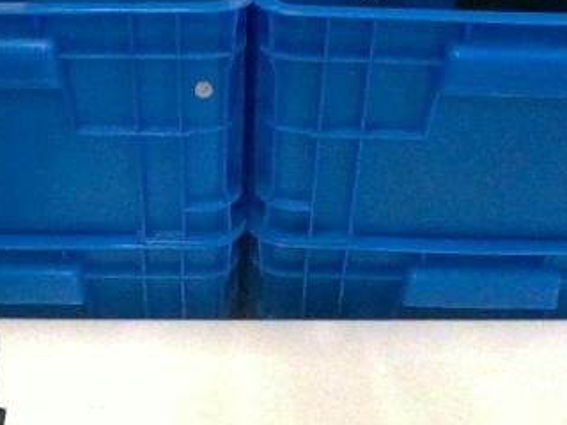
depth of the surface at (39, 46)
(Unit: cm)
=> About 37.4 cm from the camera.
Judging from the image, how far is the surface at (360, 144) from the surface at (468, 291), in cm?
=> Just about 13.2 cm.
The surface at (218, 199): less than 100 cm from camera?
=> Yep.
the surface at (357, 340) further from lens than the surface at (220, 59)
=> Yep.
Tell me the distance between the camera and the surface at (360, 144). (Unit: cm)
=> 43.6 cm from the camera.
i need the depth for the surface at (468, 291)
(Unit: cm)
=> 48.9 cm or so.
